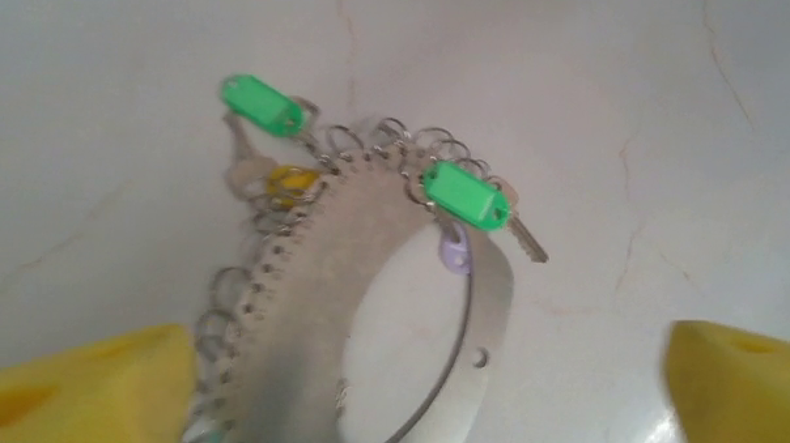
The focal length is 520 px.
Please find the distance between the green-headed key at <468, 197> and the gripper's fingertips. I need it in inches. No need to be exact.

about 7 inches

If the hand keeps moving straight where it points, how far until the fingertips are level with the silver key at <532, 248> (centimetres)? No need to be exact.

about 15 centimetres

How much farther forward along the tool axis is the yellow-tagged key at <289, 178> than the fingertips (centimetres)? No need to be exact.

about 16 centimetres

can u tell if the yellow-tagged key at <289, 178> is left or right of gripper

left

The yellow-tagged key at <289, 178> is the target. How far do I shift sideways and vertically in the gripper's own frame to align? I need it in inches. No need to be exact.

left 3 inches, down 2 inches

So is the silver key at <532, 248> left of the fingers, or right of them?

right

